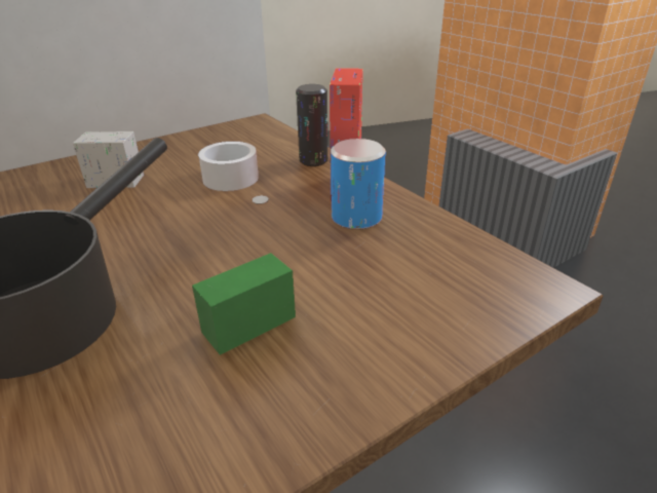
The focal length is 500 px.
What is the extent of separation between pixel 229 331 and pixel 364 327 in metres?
0.144

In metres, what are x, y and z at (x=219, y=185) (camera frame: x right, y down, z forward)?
(-0.178, -0.100, 0.817)

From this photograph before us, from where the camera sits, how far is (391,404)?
45.6cm

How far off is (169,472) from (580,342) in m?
1.464

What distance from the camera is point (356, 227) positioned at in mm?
706

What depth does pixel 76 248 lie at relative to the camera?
0.594 meters

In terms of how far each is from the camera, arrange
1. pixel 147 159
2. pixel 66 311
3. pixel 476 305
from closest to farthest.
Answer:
pixel 66 311, pixel 476 305, pixel 147 159

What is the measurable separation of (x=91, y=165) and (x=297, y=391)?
22.13 inches

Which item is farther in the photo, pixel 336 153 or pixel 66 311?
pixel 336 153

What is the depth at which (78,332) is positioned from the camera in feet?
1.658

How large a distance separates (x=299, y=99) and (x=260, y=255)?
0.313 metres

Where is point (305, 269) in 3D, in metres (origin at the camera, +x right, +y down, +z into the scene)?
(-0.029, 0.029, 0.633)

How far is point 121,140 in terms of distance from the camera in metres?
0.799

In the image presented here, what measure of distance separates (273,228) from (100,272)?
0.257m

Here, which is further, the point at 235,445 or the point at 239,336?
the point at 239,336

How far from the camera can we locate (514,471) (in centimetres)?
118.9

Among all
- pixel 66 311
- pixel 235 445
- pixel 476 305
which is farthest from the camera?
pixel 476 305

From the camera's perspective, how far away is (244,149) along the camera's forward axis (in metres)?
0.863

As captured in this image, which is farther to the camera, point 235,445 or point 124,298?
point 124,298

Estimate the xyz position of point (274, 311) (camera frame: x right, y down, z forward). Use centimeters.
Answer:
(-5.7, 6.9, 53.2)

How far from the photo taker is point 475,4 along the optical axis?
1751mm

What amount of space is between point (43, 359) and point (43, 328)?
1.50 inches

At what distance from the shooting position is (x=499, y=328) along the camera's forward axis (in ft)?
1.766
